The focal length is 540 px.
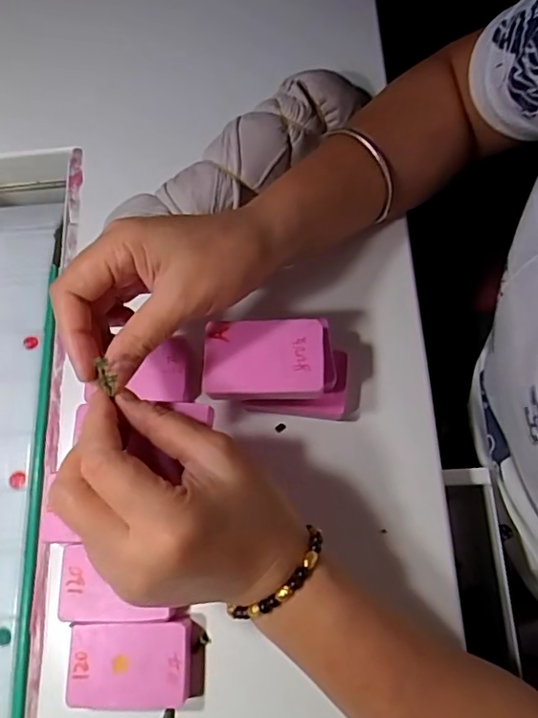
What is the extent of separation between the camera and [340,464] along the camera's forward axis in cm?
35.1

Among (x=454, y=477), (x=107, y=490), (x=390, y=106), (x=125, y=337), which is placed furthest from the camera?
(x=454, y=477)

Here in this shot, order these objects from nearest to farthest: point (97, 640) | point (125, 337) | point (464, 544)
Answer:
point (125, 337), point (97, 640), point (464, 544)

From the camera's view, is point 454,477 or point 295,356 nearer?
point 295,356

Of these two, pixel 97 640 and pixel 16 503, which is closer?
pixel 97 640

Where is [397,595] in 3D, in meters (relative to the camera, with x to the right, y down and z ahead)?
(0.076, 0.140, 0.320)

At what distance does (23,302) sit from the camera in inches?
15.43

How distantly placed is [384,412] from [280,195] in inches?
6.08

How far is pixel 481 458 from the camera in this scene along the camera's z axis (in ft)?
1.310

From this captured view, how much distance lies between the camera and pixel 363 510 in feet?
1.121

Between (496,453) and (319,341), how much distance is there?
0.561ft

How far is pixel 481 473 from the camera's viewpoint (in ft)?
1.250

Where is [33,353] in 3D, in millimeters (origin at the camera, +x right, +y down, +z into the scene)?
(-166, -4, 380)

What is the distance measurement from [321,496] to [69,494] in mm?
168

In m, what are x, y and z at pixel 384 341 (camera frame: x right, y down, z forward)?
(0.079, -0.012, 0.370)

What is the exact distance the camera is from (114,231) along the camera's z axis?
269mm

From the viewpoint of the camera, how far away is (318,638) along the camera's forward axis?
0.253 metres

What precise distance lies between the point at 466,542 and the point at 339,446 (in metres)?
0.157

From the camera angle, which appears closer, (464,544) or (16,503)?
(16,503)

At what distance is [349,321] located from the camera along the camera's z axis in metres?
0.376

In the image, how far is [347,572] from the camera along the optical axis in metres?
0.327

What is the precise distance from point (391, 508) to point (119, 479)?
0.190 m

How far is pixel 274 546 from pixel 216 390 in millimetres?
101
